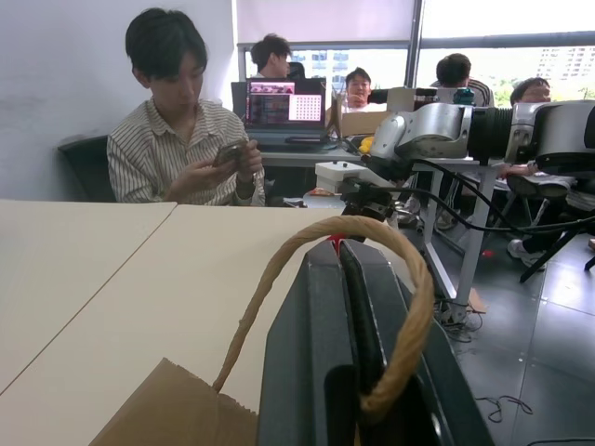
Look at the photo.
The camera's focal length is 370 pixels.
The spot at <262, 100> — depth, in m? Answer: 1.196 m.
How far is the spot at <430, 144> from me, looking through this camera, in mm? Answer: 418 mm.
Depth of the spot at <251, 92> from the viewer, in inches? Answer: 46.9 in.
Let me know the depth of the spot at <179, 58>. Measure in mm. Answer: 868 mm.
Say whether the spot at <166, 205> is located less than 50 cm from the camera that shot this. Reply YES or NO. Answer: NO.
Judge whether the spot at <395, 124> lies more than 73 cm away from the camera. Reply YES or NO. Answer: NO.
